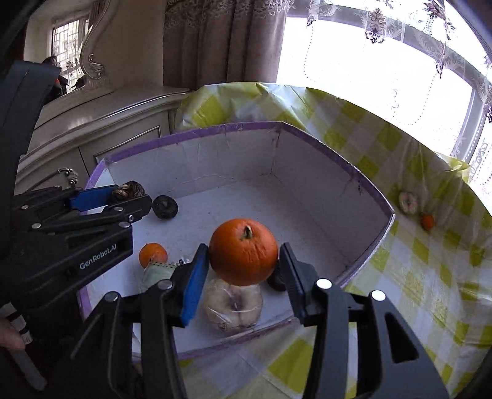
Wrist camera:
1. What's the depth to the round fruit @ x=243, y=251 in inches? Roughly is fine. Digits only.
4
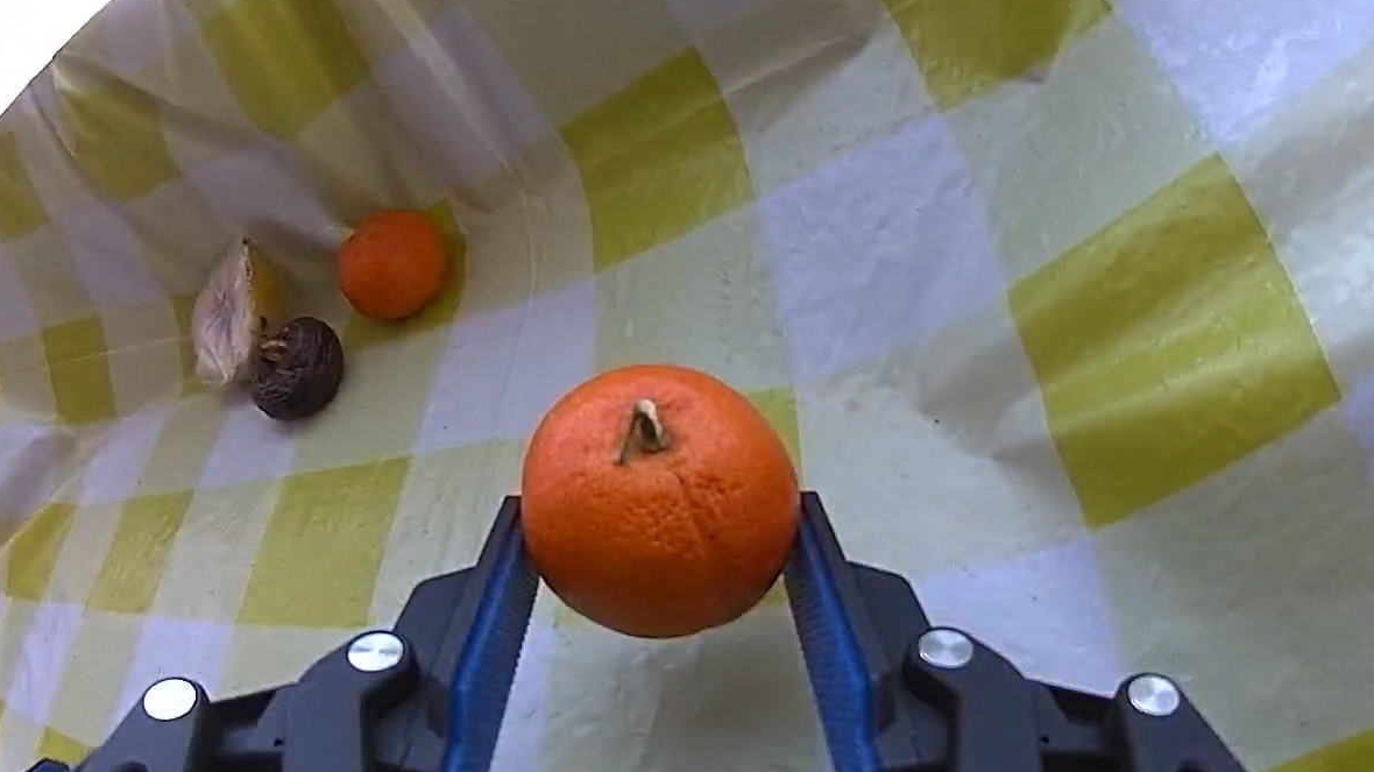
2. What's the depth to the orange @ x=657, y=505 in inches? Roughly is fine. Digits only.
4
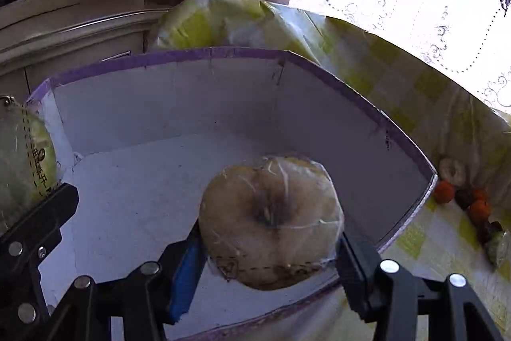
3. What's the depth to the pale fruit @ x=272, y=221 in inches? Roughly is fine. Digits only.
4
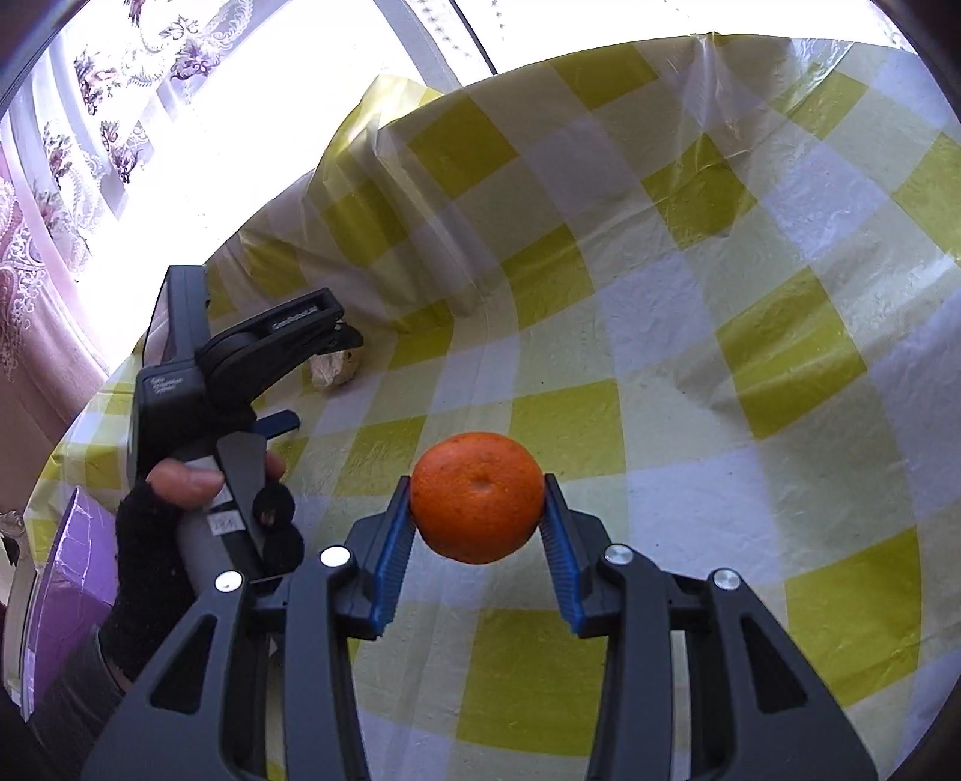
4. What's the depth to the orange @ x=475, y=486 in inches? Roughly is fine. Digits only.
4
